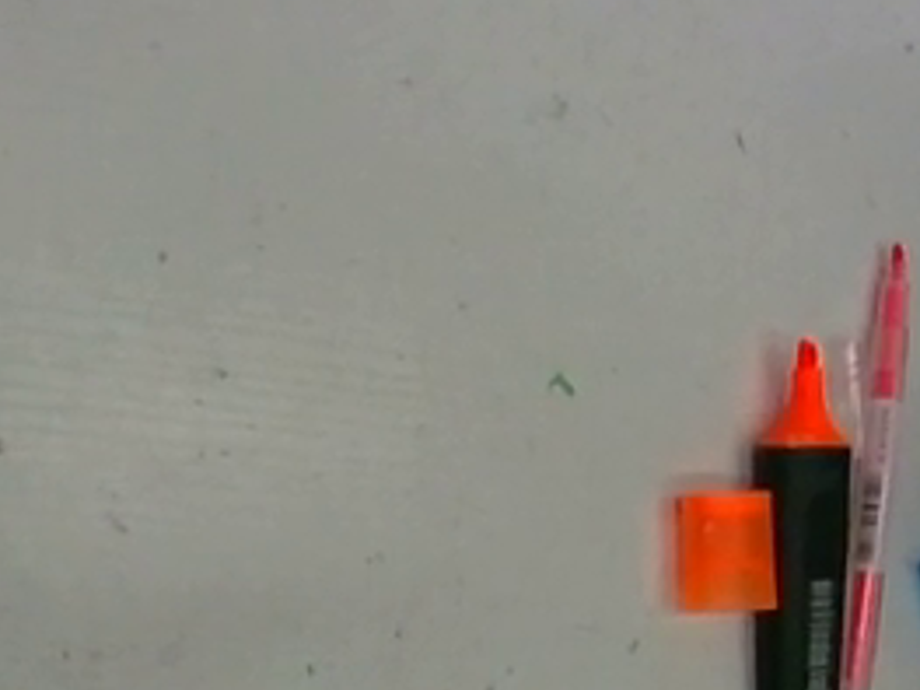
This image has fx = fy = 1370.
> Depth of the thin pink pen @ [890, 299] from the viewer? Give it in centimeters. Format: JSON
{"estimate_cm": 38.2}
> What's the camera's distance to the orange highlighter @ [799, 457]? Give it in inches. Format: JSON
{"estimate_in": 13.9}
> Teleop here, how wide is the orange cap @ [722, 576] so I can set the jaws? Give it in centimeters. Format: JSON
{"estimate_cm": 2.6}
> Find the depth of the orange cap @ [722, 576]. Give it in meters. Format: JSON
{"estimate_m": 0.347}
